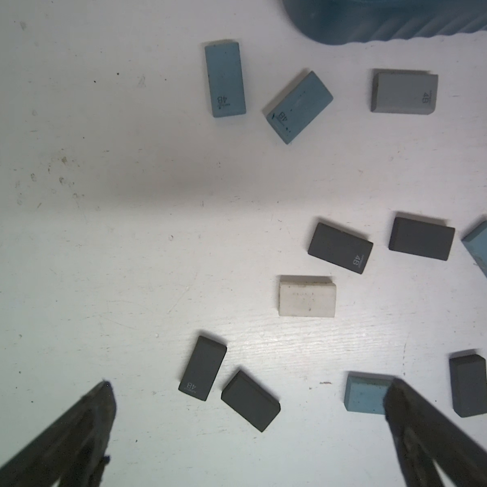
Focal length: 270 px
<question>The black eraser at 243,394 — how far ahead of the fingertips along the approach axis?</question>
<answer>8.3 centimeters</answer>
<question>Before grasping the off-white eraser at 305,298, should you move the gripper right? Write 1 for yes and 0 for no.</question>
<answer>1</answer>
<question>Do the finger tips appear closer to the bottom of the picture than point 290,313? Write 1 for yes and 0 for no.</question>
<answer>1</answer>
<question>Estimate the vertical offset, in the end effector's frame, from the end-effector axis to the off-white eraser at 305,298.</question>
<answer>down: 4.6 centimeters</answer>
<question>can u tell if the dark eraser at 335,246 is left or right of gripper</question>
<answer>right</answer>
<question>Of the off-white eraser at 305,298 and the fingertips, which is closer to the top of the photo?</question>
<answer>the off-white eraser at 305,298</answer>
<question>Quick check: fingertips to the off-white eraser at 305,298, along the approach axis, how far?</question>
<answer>10.9 centimeters</answer>
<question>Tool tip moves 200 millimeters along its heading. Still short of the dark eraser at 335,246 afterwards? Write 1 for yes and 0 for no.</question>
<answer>0</answer>
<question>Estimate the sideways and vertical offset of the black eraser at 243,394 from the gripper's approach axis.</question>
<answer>left: 0.6 centimeters, down: 11.7 centimeters</answer>
